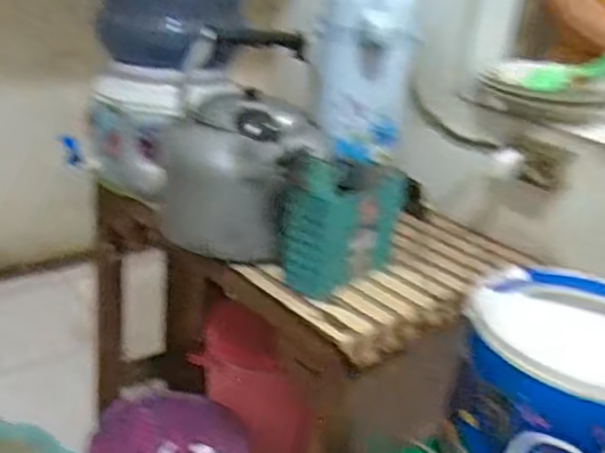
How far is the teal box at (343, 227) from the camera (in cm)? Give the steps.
Edges: (322, 158), (322, 299)
Real size ≈ 19.6 cm
Size in pixels = 299 − 158 = 141 px
Focal length ≈ 690 px
Depth = focal length × real size ÷ size in pixels = 690 × 19.6 ÷ 141 = 95.9 cm
